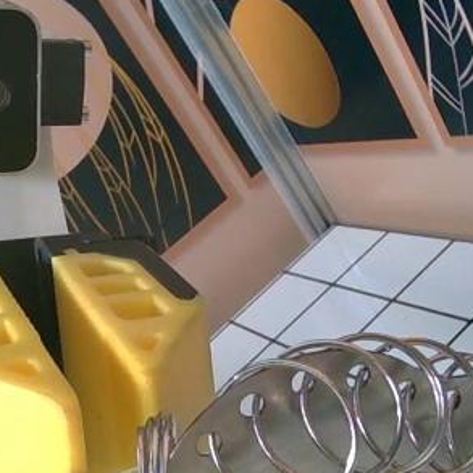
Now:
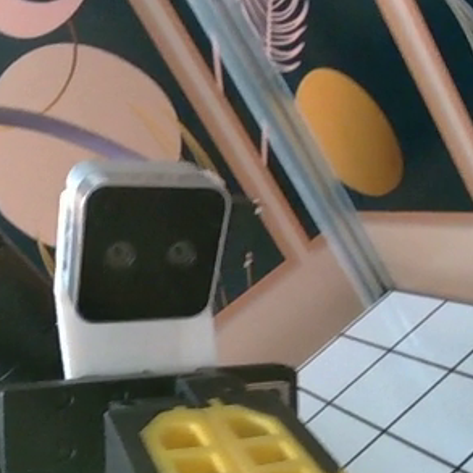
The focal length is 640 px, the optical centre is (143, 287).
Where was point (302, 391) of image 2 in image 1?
[246, 330]
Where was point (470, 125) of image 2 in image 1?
[405, 44]
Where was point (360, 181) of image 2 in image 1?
[299, 112]
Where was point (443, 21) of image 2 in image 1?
out of view
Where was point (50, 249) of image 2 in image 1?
out of view
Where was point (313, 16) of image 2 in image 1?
out of view
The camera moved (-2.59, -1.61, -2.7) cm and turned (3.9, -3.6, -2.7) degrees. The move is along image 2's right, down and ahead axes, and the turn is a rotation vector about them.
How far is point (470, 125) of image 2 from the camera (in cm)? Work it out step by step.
Same point in image 1: (405, 44)
Lens distortion: small
With the camera's turn undone = (405, 44) rotated by (-3.9, 3.6, 2.7) degrees = (457, 100)
Disparity in y = 100 - 125 = -25 px
Pixels from centre = 100 - 287 = -187 px
Depth = (focal length * move down - pixels from centre * move ahead) / disparity = (640 * (-1.61) - (-187) * (-2.7)) / (-25) = (-1030.4 - 504.9) / (-25) = -1535.3 / (-25) = 61.4 cm
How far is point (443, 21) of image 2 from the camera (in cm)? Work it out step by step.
Same point in image 1: out of view, so can't triangulate
Depth by eye ≈ 56.1 cm
